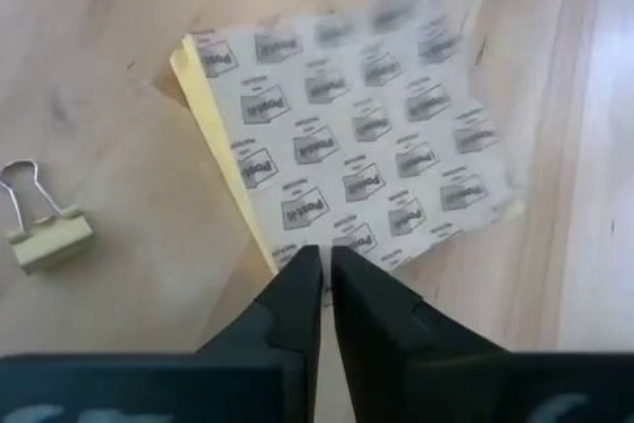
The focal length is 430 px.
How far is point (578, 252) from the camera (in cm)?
14.9
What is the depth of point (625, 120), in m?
0.178
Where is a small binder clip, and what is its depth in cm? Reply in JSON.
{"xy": [43, 243], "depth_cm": 8.5}
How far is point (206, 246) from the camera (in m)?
0.099
